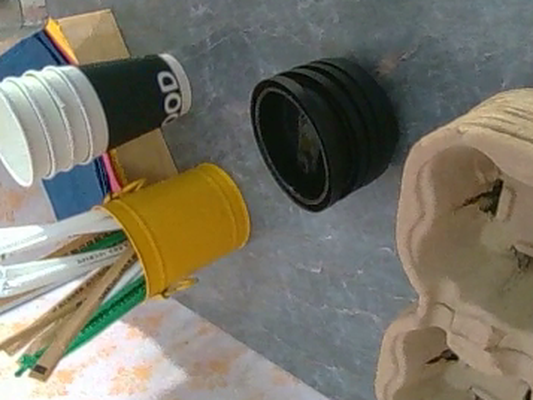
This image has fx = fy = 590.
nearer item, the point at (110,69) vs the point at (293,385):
The point at (110,69).
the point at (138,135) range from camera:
543 mm.
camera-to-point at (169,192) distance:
542 mm.
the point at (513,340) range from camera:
261 mm.
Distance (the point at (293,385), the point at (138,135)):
316 mm.
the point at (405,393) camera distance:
340 mm.
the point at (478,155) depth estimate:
260 mm.
